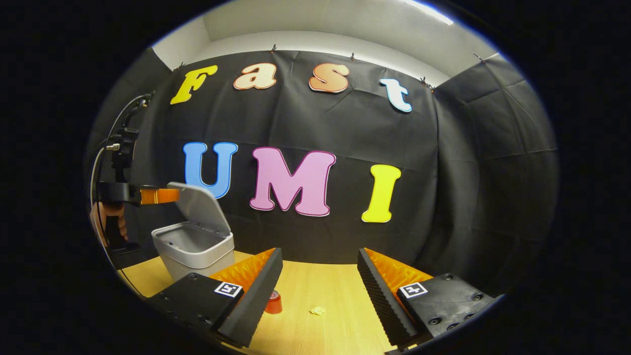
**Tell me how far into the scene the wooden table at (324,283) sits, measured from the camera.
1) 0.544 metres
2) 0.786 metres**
1

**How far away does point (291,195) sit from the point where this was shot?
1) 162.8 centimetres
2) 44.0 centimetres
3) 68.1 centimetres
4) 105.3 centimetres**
3

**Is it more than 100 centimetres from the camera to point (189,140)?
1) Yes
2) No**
2

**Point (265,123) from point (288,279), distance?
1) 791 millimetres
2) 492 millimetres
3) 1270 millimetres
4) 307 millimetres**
1

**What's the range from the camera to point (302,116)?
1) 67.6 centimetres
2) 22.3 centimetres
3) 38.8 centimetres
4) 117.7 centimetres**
1

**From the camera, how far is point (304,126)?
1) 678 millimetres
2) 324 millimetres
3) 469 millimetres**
1

